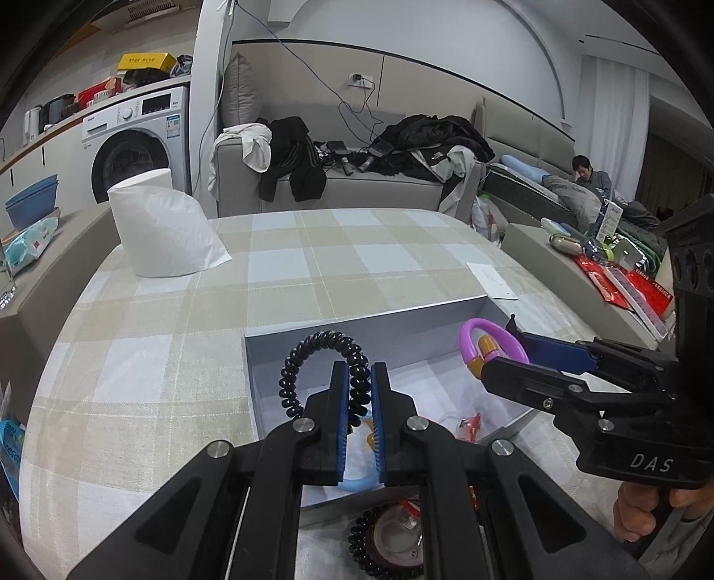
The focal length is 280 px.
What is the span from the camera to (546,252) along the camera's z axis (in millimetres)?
369

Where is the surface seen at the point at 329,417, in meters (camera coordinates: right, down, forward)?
(-0.009, 0.035, 0.081)

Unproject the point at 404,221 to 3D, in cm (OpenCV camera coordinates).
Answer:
(8.5, -14.9, 47.6)

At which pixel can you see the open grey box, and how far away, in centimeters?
(401, 342), 19.3 centimeters

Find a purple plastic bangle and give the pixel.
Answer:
(473, 334)

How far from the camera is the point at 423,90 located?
4.842ft

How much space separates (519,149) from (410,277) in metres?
2.41

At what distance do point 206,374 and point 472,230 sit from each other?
0.51 m

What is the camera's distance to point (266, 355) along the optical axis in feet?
0.50

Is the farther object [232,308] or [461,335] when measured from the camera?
[232,308]

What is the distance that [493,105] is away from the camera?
5.122ft

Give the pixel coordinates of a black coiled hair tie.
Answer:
(312,357)

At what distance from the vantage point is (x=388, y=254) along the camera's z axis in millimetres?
368

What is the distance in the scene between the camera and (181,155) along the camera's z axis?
928 millimetres

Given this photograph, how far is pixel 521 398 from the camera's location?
0.327 ft

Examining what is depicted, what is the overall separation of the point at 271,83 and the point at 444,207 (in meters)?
1.27

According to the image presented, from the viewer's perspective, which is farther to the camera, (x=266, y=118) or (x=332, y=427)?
(x=266, y=118)

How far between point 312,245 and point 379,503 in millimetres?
319

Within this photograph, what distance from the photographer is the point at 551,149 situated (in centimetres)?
189.7

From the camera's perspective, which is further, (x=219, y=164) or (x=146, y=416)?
(x=219, y=164)
